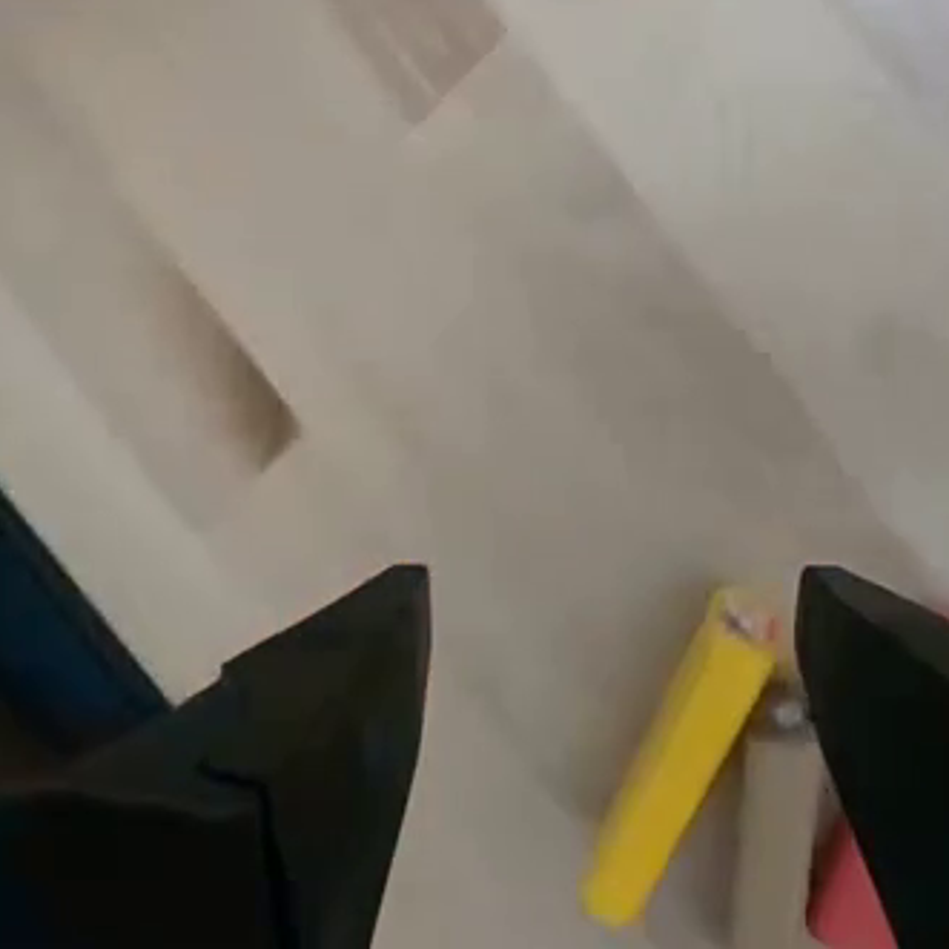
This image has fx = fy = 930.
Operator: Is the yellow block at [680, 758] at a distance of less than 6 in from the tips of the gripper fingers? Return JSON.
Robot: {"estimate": true}
